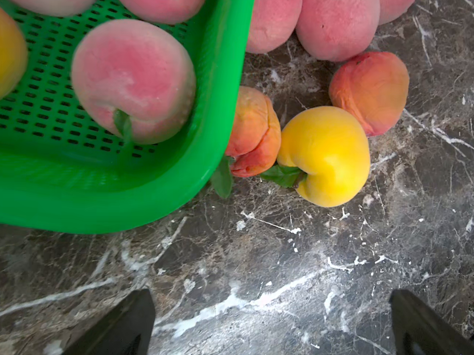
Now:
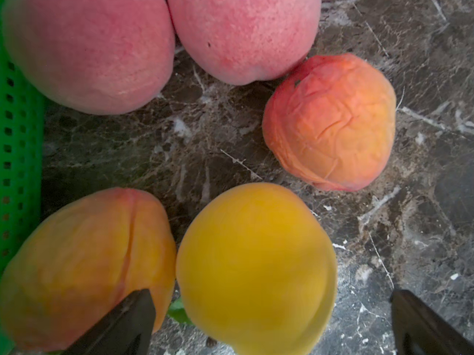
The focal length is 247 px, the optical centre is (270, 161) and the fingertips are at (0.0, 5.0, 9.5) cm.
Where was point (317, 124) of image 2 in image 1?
[374, 79]
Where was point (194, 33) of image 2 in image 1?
[316, 18]
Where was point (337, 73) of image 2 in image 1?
[387, 57]
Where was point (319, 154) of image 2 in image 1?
[371, 98]
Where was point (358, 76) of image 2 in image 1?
[396, 61]
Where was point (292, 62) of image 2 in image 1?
[357, 51]
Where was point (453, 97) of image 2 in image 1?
[431, 111]
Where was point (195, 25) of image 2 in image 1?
[319, 14]
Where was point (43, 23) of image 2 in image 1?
out of view
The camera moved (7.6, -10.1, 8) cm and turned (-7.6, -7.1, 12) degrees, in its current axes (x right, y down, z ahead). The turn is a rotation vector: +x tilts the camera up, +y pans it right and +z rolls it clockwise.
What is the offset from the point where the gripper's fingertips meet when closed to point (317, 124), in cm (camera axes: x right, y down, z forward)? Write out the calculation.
Match in image 1: (374, 79)
Lens distortion: small
Corrected for the turn = (374, 79) rotated by (7.6, 7.1, -12) degrees = (394, 8)
Disparity in y = 8 − 124 = -116 px
Pixels from centre = 8 − 161 = -153 px
Depth = (focal length × move down − pixels from centre × move ahead) ÷ disparity = (247 × (-10.1) − (-153) × 8) ÷ (-116) = (-2494.7 − (-1224)) ÷ (-116) = -1270.7 ÷ (-116) = 11.0 cm
Right of the camera = (x − centre x) × depth ÷ focal length = (317 − 270) × 11.0 ÷ 247 = 2.1 cm
Down from the camera = (y − centre y) × depth ÷ focal length = (124 − 161) × 11.0 ÷ 247 = -1.6 cm
Offset = (right, down, depth) − fingertips = (2.1, -1.6, 11.0) − (0.0, 5.0, 9.5) = (2.1, -6.6, 1.5) cm
Would the fingertips close on that exact spot? no
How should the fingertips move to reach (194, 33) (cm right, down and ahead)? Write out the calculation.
Match in image 1: (316, 18)
Lens distortion: small
Corrected for the turn = (316, 18) rotated by (7.6, 7.1, -12) degrees = (316, -45)
Disparity in x = 316 − 194 = 122 px
Pixels from centre = 316 − 270 = 46 px
Depth = (focal length × move right − pixels from centre × move ahead) ÷ disparity = (247 × 7.6 − 46 × 8) ÷ 122 = (1877.2 − 368) ÷ 122 = 1509.2 ÷ 122 = 12.4 cm
Right of the camera ≈ -3.8 cm
Down from the camera ≈ -6.0 cm
Offset = (right, down, depth) − fingertips = (-3.8, -6.0, 12.4) − (0.0, 5.0, 9.5) = (-3.8, -11.0, 2.9) cm
Would the fingertips close on that exact spot? no
